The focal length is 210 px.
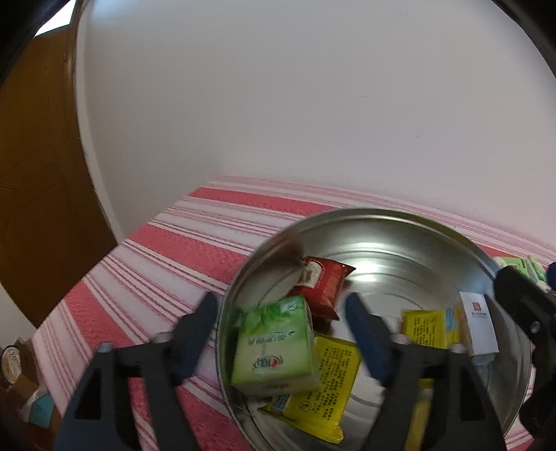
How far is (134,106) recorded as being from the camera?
54.5 centimetres

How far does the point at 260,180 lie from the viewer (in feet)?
1.672

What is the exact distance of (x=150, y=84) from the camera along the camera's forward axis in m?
0.468

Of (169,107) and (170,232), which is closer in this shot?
(170,232)

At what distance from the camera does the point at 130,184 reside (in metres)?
0.790

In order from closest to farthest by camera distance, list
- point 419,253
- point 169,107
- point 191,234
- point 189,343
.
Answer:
point 189,343 < point 419,253 < point 191,234 < point 169,107

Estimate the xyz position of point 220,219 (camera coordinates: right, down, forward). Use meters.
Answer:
(-0.107, -0.028, 0.374)

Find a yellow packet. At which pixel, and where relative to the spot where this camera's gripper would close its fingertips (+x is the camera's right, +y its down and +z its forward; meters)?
[327,382], offset (0.032, 0.065, -0.012)

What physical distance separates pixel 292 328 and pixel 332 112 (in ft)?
1.257

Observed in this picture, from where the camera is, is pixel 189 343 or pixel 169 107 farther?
pixel 169 107

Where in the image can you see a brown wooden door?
(38, 173)

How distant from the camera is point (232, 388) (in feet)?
0.340

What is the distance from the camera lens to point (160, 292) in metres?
0.235

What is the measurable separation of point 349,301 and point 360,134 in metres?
0.364

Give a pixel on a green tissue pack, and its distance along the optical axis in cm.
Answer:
(275, 347), 12.3 cm

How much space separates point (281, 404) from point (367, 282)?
0.159 meters

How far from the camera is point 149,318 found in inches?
7.93

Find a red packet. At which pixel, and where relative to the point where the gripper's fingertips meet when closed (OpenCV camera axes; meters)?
(323,284), offset (0.040, 0.011, 0.059)

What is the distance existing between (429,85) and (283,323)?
43.0 centimetres

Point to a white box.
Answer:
[478,323]

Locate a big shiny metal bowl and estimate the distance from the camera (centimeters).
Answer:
(410, 236), 21.1 centimeters

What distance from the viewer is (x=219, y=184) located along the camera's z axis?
0.518 metres

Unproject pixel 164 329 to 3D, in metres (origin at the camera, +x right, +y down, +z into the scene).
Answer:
(-0.125, 0.102, 0.192)
